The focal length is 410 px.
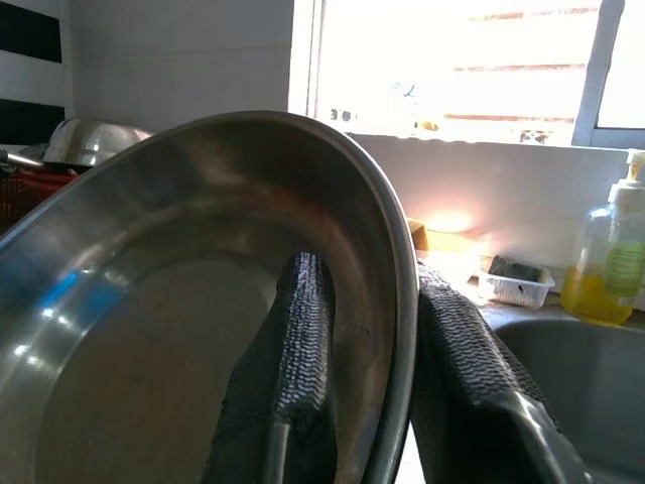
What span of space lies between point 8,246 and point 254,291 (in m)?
0.111

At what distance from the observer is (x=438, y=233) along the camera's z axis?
591 mm

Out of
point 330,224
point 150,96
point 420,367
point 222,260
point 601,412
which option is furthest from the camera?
point 150,96

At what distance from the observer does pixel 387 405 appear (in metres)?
0.066

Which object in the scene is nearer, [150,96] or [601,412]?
[601,412]

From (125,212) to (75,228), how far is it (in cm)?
2.3

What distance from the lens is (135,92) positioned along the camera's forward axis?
85.7 cm

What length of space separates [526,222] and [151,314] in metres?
0.498

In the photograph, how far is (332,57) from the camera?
29.37 inches

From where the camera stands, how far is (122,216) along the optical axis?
0.194 m

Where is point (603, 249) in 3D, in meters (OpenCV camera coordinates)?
(0.302, 0.014, 0.440)

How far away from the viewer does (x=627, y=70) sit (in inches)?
21.18

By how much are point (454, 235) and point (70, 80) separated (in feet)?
2.997

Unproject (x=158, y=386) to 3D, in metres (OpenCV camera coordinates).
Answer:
(-0.060, 0.054, 0.147)

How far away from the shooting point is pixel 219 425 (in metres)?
0.060

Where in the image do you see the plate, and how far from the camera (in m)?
(171, 332), 0.162 m

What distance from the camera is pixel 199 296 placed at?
168 millimetres

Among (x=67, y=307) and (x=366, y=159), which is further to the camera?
(x=67, y=307)
